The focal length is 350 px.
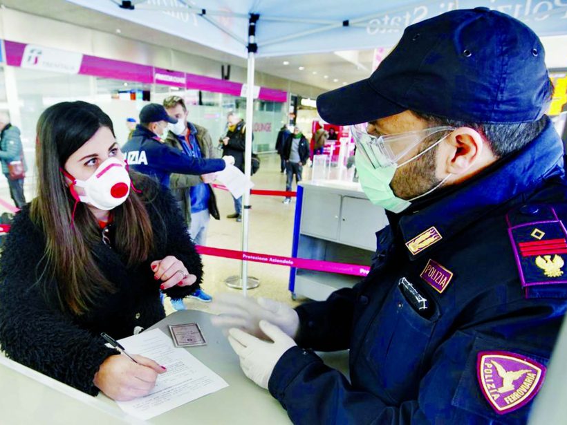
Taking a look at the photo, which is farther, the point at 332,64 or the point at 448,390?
the point at 332,64

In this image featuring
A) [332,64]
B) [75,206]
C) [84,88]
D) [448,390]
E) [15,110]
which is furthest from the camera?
[332,64]

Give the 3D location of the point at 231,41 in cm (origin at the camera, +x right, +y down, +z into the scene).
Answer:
(-42, -138, 282)

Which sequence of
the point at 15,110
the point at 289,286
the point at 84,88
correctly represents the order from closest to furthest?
1. the point at 289,286
2. the point at 15,110
3. the point at 84,88

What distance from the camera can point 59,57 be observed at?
6469 millimetres

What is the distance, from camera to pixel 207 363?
1.01 m

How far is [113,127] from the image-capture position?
134 cm

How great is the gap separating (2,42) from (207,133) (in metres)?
4.98

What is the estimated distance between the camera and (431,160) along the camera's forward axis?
80cm

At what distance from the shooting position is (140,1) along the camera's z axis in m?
2.03

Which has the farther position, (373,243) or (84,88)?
(84,88)

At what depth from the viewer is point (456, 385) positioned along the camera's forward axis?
23.4 inches

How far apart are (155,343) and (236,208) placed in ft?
16.6

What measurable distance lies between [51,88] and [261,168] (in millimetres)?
6662

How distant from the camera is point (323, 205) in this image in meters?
3.09

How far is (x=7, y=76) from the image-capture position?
607cm

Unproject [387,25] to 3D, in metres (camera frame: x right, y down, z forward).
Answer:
(0.71, -1.27, 2.40)

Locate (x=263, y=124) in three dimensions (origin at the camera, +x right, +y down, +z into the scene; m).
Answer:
(-0.97, -4.13, 16.43)

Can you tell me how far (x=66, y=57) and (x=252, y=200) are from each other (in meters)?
4.49

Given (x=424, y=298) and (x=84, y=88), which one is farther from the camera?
(x=84, y=88)

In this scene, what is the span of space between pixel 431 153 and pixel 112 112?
788 cm

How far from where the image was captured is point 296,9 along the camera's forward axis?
2591 millimetres

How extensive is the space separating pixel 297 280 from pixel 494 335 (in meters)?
2.73
